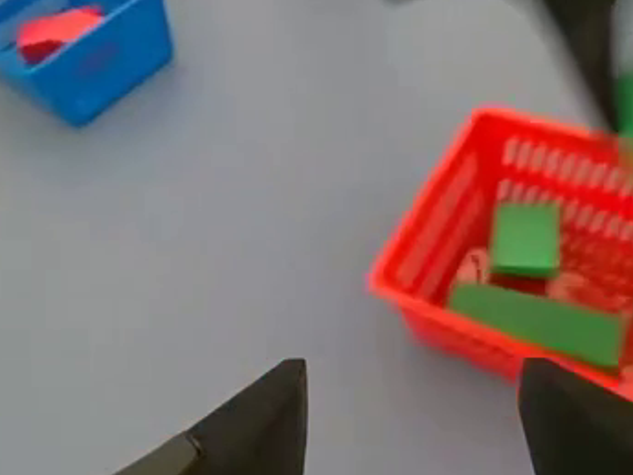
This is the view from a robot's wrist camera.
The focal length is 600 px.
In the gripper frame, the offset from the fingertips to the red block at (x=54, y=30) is 227 mm left, 75 mm up and 361 mm forward.
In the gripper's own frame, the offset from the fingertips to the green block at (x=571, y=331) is 82 mm right, 54 mm down and 134 mm forward.
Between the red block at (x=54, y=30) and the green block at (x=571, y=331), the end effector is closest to the green block.
